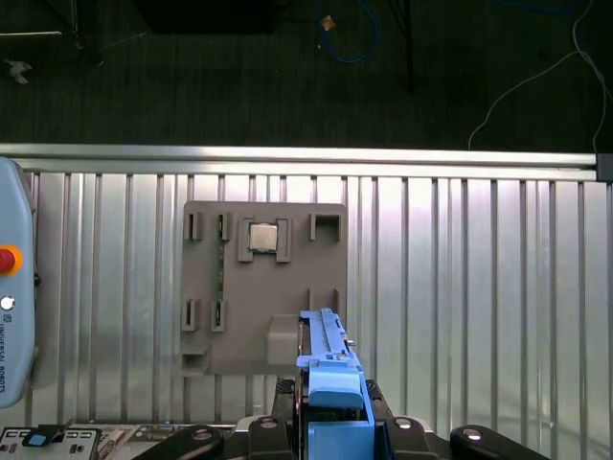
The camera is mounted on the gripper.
(1) Distance to the spot at pixel <162, 123> exceeds distance to the spot at pixel <279, 316> by how much? [inches] Use a full sentence.
Solution: Subtracting the depth of the spot at pixel <279, 316> from that of the spot at pixel <162, 123> gives 33.4 in.
(2) Distance to the spot at pixel <591, 95> exceeds distance to the spot at pixel <23, 335> by how much? [inches] Use a full sentence.
Solution: Subtracting the depth of the spot at pixel <23, 335> from that of the spot at pixel <591, 95> gives 37.1 in.
(3) Compute the depth of the spot at pixel <184, 362> in camera coordinates. [inches] Use a full sentence.
Solution: The range from the camera to the spot at pixel <184, 362> is 17.5 in.
(4) The spot at pixel <12, 163> — depth? [inches] Use a full sentence.
Solution: The spot at pixel <12, 163> lies at roughly 17.6 in from the camera.
(5) What's the range from the camera to the spot at pixel <55, 351>? [inches] Use a full sentence.
Solution: The camera's distance to the spot at pixel <55, 351> comes out to 18.8 in.
